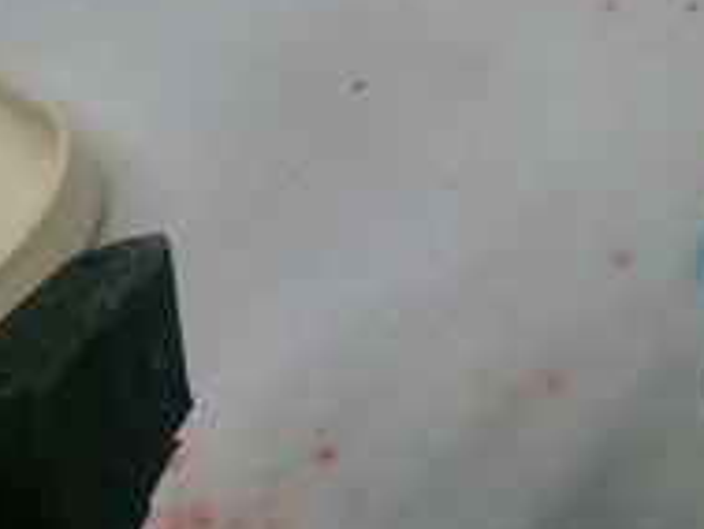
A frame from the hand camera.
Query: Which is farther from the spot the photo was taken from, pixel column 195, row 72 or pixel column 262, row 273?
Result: Pixel column 195, row 72 lies farther out.
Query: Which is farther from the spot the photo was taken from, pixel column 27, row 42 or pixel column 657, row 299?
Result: Pixel column 27, row 42 lies farther out.
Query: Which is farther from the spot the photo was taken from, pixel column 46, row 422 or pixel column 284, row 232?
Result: Pixel column 284, row 232 lies farther out.
